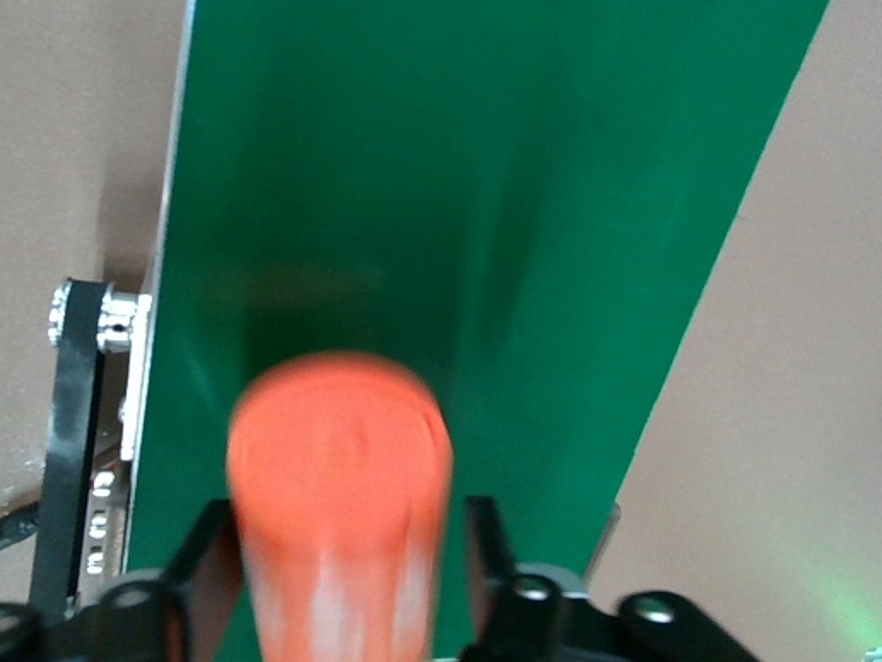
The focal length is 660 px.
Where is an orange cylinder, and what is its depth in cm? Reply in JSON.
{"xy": [339, 454], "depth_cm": 12.2}
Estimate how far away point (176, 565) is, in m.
0.127
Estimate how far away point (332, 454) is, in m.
0.122
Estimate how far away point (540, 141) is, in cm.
16.0
